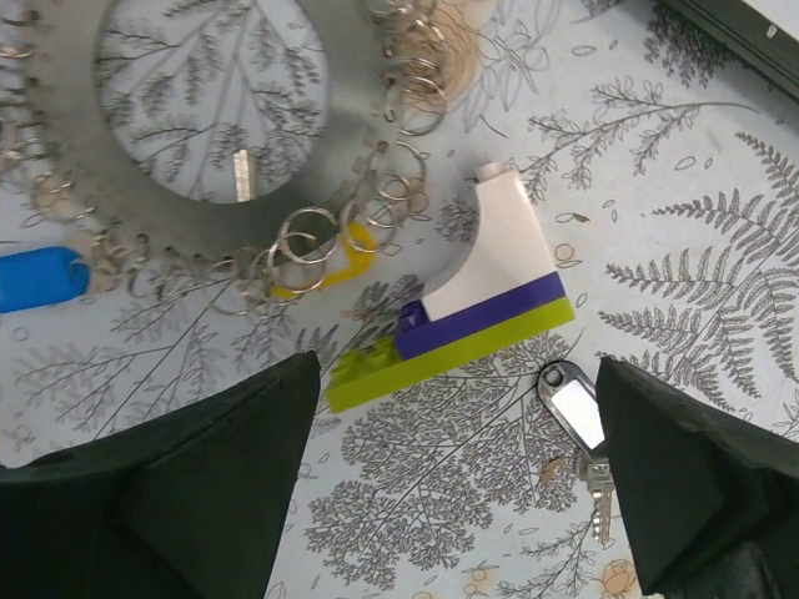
I need to move sideways to line up with the blue key located at (30,280), and the move is 17 cm left.
Along where the gripper points, the separation between its tips and the silver key located at (593,467) is 2 cm.
Taken left-right from the claw, the silver key located at (593,467) is located 6 cm right.
The fingertips would come level with the blue key located at (30,280) after a forward move of 6 cm.
